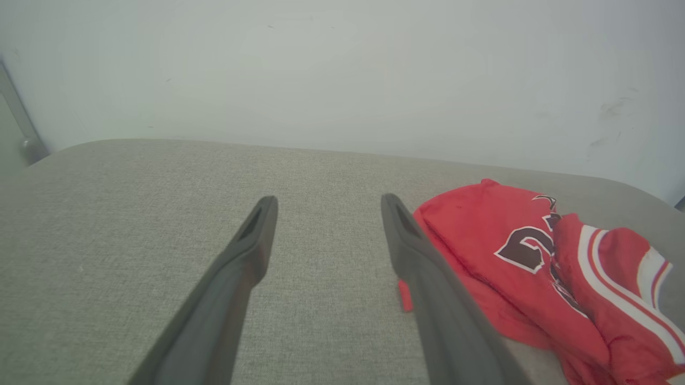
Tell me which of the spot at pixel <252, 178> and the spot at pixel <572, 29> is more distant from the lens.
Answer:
spot at pixel <572, 29>
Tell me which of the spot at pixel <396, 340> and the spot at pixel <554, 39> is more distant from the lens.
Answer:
spot at pixel <554, 39>
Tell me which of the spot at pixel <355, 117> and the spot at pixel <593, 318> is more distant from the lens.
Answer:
spot at pixel <355, 117>
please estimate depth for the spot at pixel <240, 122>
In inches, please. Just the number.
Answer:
23.2
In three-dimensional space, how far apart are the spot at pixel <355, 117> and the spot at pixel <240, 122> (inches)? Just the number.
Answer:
10.2
